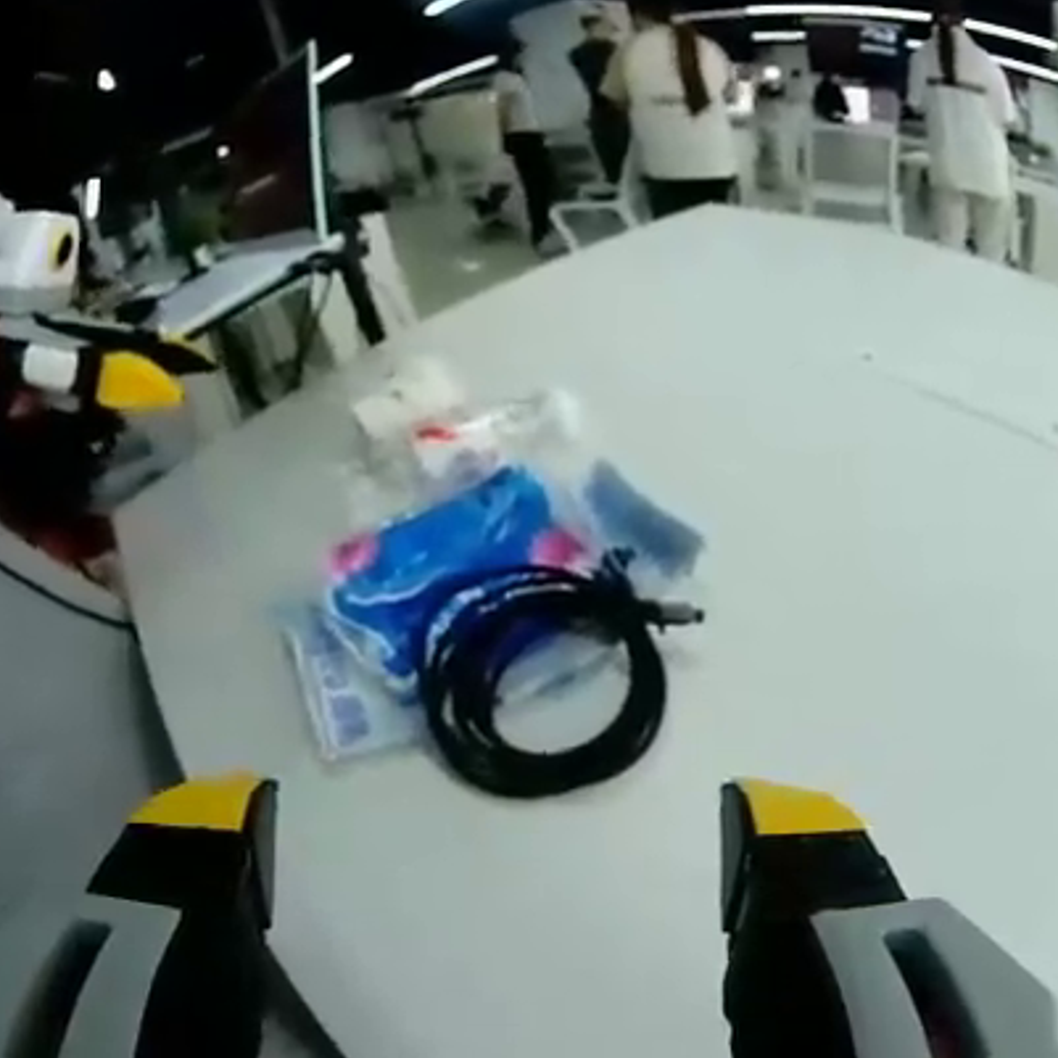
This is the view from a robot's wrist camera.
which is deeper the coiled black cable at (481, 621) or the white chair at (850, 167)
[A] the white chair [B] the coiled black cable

A

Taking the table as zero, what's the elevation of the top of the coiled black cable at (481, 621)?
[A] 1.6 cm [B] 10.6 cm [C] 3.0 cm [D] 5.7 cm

C

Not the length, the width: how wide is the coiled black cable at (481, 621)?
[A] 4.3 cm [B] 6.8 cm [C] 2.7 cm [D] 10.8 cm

D

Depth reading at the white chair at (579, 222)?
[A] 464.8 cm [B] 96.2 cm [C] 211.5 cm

C

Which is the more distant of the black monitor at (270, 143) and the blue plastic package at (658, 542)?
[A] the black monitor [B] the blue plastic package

A

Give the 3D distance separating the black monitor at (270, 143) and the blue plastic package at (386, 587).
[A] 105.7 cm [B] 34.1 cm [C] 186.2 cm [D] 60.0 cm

D

